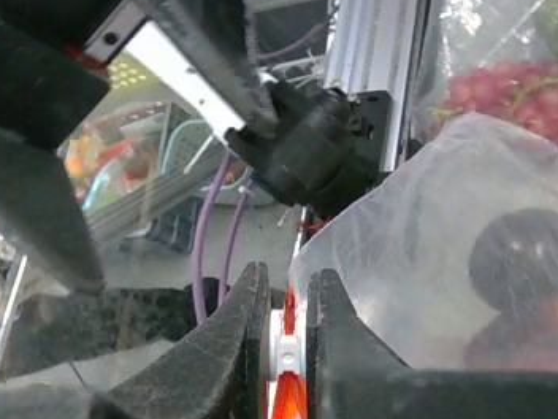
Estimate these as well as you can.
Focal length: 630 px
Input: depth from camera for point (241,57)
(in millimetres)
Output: 192 millimetres.
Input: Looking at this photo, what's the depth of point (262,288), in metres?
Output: 0.123 metres.
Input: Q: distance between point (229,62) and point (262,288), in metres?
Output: 0.088 metres.
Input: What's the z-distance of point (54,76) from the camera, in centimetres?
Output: 23.7 centimetres.
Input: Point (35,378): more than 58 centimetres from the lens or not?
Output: Yes.
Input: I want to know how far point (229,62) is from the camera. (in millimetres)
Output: 187 millimetres.
